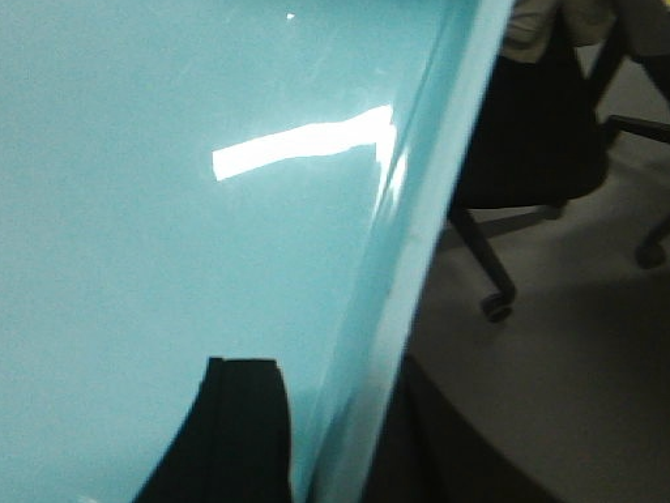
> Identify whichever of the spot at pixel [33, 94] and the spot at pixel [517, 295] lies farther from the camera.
the spot at pixel [517, 295]
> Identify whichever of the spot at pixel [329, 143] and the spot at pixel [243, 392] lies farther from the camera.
the spot at pixel [329, 143]
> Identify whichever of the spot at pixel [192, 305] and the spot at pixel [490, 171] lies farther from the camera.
the spot at pixel [490, 171]
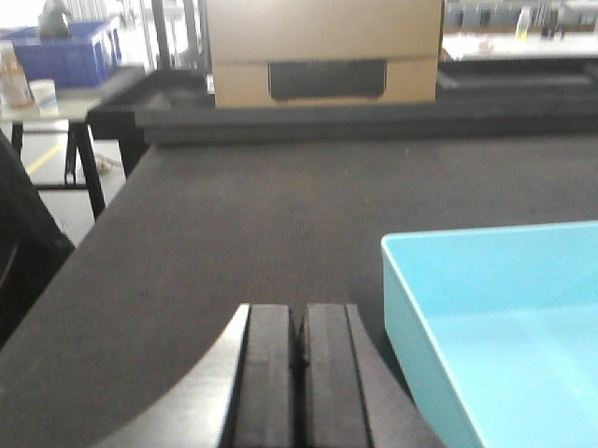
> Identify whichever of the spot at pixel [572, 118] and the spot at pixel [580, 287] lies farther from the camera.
the spot at pixel [572, 118]
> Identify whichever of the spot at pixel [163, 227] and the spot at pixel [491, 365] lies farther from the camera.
the spot at pixel [163, 227]
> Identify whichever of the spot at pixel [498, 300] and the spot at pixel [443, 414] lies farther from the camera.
the spot at pixel [498, 300]
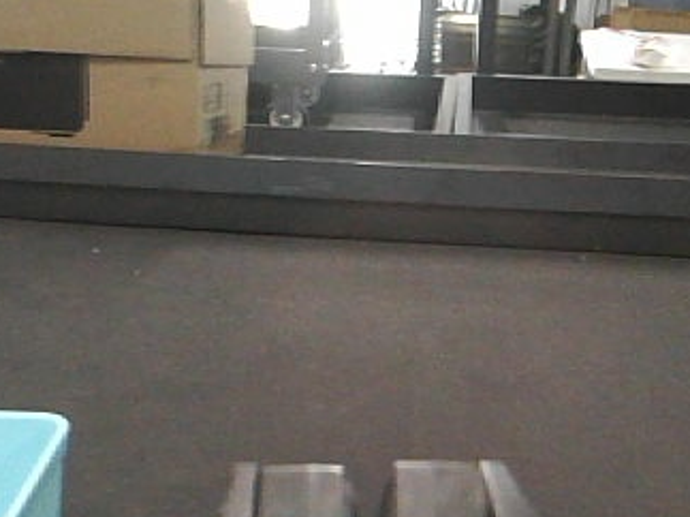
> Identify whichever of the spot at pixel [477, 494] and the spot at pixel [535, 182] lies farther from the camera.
the spot at pixel [535, 182]
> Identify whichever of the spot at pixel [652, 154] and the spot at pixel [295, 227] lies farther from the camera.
the spot at pixel [652, 154]
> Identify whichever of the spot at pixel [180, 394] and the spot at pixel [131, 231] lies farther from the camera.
the spot at pixel [131, 231]
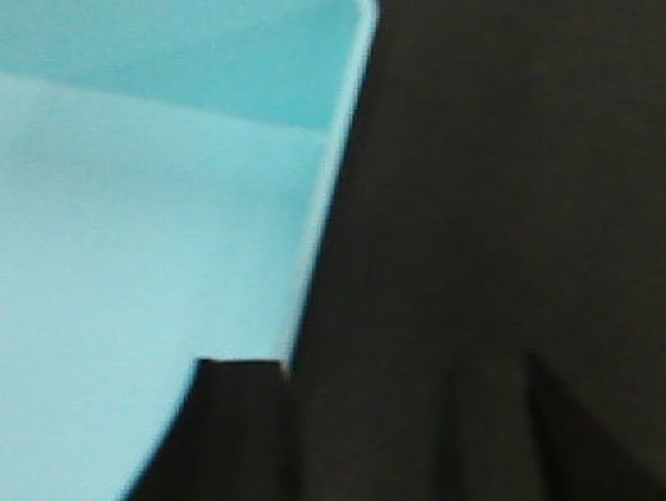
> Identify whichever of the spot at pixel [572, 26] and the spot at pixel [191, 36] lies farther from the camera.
the spot at pixel [572, 26]
